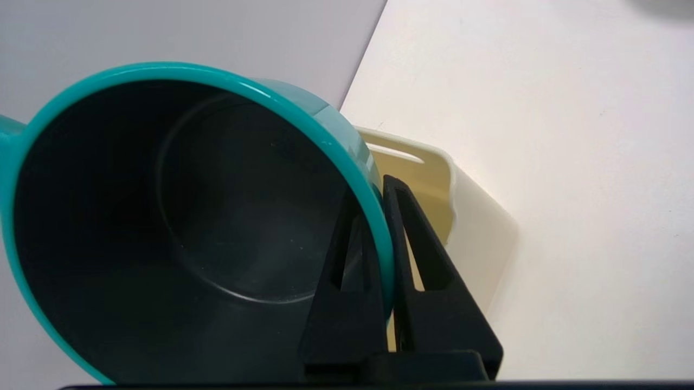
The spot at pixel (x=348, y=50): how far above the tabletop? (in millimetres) 20 millimetres
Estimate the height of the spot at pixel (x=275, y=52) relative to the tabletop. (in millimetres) 83 millimetres
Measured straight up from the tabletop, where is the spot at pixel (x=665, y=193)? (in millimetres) 0 millimetres
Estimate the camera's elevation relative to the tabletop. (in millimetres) 245 millimetres
